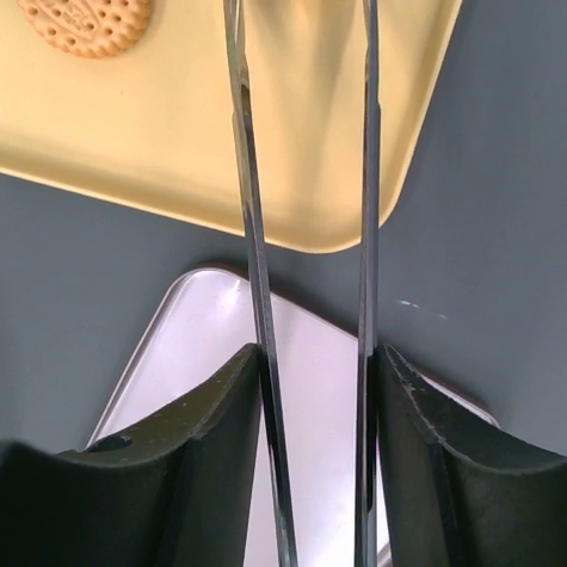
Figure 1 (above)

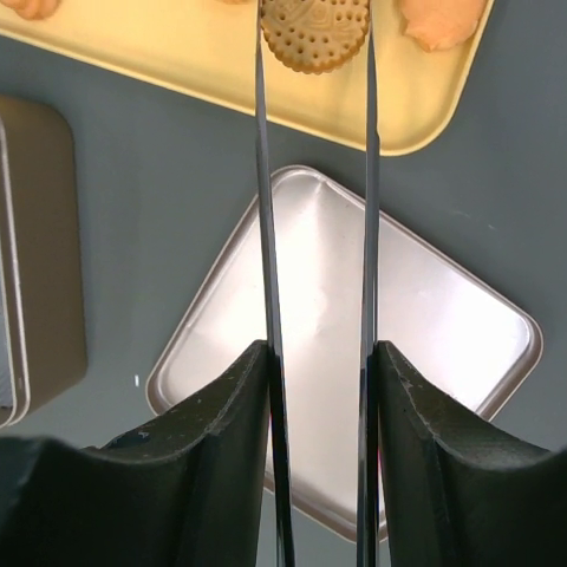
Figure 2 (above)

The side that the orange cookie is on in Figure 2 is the right.
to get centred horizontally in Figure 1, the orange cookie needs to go right.
